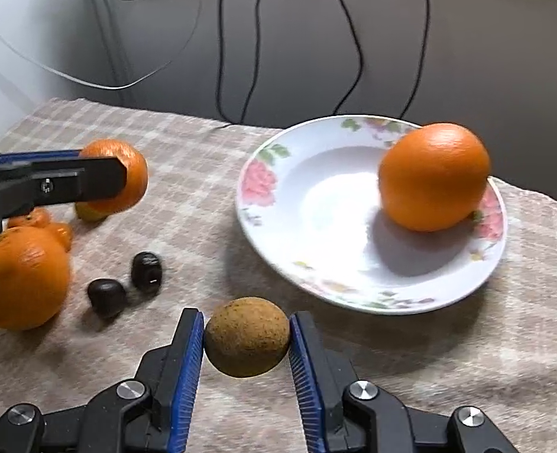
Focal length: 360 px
Verify: the point at (193, 260) has smaller depth from the camera than the point at (418, 196). Yes or no? no
Verify: the point at (382, 75) has smaller depth from the camera than the point at (78, 280). Yes or no? no
Verify: the point at (55, 41) has smaller depth from the camera than the point at (252, 168). Yes or no? no
Give the depth of the point at (419, 32) relative to the camera. [meters] roughly 0.336 m
What's the 3D distance the point at (193, 260) to the point at (382, 75)? [meters] roughly 0.312 m
Quick check: how far is the point at (252, 168) from the point at (419, 32)? [meters] roughly 0.261 m
